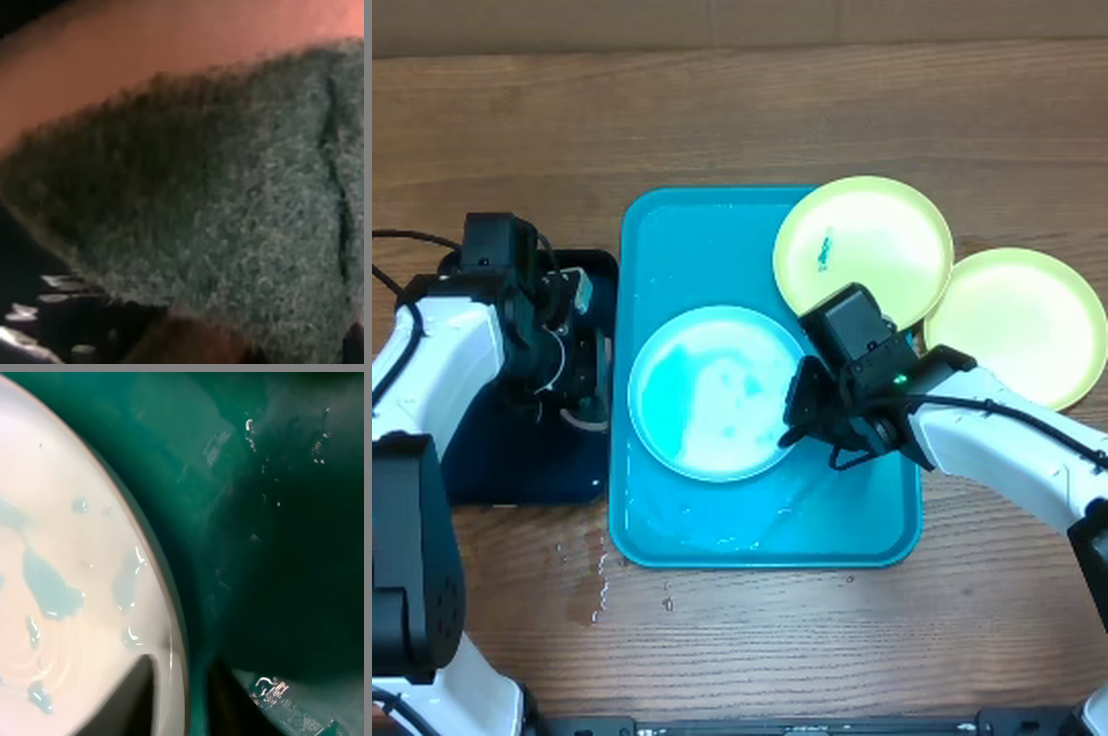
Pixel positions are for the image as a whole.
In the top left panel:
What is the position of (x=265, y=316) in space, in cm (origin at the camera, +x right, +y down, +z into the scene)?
(1.1, 1.7, 8.8)

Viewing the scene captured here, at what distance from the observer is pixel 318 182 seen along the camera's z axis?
3.39 inches

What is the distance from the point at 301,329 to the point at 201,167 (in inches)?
0.95

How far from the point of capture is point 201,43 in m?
0.084

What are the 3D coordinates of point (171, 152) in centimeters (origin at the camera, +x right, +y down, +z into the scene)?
(-0.1, -0.4, 8.7)

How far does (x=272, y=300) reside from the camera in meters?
0.088

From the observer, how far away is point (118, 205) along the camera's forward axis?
90 mm

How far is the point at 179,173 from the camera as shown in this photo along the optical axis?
8.8 centimetres

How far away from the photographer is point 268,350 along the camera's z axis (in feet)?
0.283

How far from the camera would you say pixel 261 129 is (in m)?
0.085

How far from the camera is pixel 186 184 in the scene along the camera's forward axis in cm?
8.8
